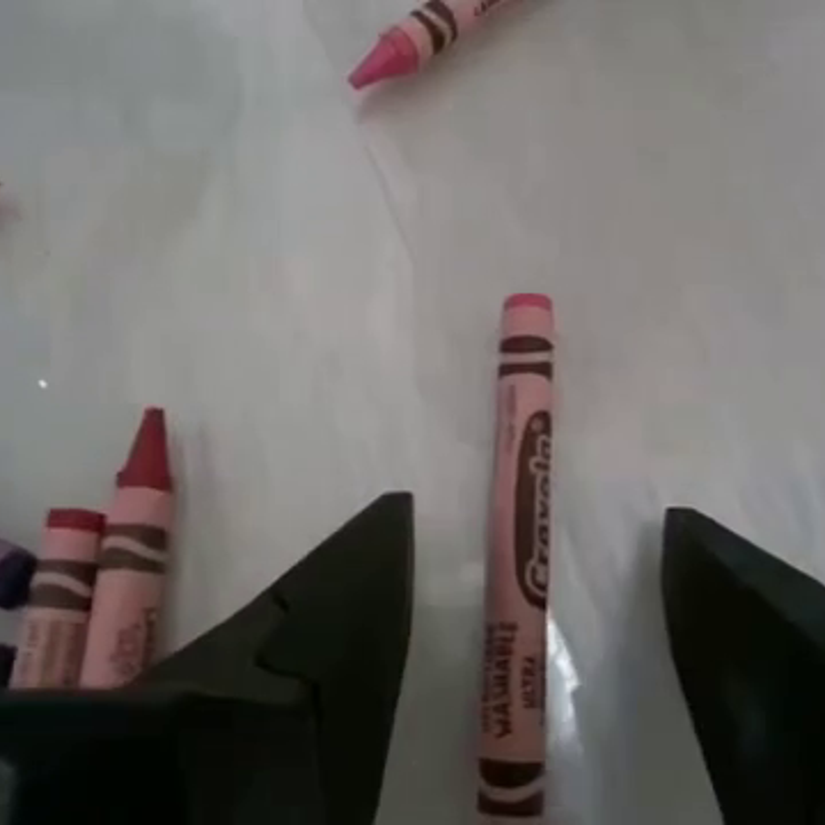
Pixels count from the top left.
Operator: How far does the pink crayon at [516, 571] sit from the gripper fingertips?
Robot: 0.7 cm.
